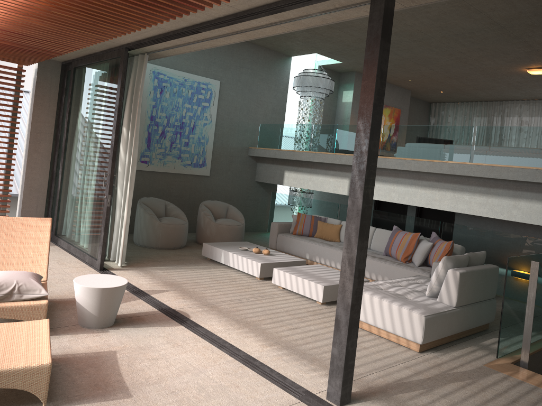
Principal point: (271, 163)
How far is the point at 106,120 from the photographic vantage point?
250 inches

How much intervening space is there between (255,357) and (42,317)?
1785 mm

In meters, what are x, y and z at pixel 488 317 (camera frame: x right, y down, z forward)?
(2.43, 1.72, 5.22)

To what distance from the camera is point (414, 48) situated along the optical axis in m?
9.52

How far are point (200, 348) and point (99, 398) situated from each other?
1104 millimetres

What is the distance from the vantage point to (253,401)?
10.5 ft

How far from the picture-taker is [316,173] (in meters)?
9.50

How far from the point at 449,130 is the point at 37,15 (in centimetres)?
587

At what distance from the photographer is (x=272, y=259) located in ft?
22.2

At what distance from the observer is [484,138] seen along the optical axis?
693cm

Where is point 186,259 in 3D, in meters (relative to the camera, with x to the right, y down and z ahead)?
(-1.32, 1.49, 7.25)

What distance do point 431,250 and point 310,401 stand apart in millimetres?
4034

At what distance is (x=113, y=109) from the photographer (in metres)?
6.19

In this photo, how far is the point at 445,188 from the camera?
7.41 meters

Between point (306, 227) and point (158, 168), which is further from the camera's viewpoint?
point (158, 168)

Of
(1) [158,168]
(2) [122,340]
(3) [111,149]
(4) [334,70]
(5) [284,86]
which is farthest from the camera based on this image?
(4) [334,70]

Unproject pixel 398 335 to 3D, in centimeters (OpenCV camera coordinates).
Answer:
(123, 166, 451)

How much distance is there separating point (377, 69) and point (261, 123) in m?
7.76

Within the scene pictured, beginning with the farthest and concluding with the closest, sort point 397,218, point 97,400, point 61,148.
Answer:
point 397,218
point 61,148
point 97,400

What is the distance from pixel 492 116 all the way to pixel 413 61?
5.04 meters

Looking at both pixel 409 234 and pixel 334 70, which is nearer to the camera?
pixel 409 234

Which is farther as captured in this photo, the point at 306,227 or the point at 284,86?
the point at 284,86

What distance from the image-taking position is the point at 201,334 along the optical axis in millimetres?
4274
